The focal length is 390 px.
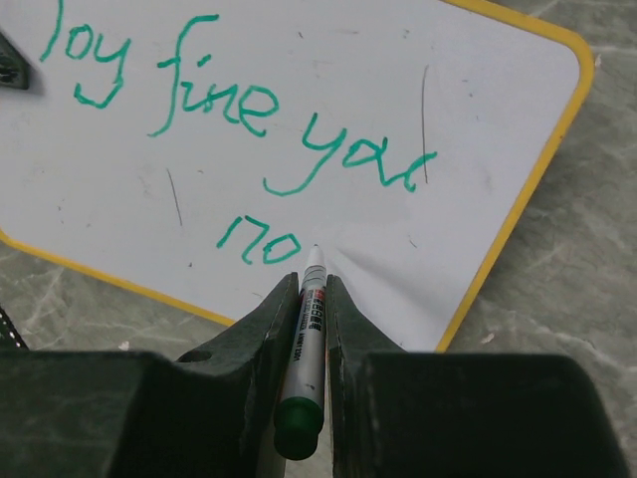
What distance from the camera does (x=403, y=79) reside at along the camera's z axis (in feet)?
0.614

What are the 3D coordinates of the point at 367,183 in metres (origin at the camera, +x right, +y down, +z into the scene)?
(0.022, -0.028, 0.207)

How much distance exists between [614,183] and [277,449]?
25.3 cm

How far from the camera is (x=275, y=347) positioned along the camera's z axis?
3.40 inches

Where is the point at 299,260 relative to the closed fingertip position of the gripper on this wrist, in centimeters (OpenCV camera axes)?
(-1.0, -0.5, 7.9)

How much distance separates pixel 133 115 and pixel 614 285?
0.293m

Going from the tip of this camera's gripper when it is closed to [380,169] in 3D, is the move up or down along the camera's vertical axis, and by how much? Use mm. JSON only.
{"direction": "up", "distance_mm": 53}

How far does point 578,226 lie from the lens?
0.237 metres

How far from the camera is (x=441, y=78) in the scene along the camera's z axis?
185 millimetres

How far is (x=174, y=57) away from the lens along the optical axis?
19.8cm

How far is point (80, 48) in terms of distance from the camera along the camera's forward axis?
203 mm

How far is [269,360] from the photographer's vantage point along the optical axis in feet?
0.261

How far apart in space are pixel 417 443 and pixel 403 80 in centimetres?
18.4

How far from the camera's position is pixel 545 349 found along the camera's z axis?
235 millimetres

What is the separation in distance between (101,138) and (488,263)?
22.7 cm

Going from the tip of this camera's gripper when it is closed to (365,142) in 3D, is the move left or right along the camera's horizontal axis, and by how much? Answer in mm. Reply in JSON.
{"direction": "right", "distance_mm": 26}

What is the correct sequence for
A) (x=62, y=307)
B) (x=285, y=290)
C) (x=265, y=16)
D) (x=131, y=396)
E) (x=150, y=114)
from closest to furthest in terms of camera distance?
(x=131, y=396) → (x=285, y=290) → (x=265, y=16) → (x=150, y=114) → (x=62, y=307)

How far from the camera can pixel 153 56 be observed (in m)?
0.200

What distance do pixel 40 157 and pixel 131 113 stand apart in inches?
2.67

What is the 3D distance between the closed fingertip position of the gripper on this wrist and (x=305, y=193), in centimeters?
7.8

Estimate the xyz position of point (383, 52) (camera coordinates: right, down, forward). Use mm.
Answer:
(27, -87, 184)

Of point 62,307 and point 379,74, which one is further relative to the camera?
point 62,307

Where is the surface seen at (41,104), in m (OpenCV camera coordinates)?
(-0.160, -0.074, 0.216)

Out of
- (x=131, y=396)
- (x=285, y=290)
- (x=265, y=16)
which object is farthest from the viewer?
(x=265, y=16)

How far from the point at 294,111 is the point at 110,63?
0.330ft

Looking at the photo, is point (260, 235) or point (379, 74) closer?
point (379, 74)

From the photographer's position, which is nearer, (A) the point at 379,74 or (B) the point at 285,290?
(B) the point at 285,290
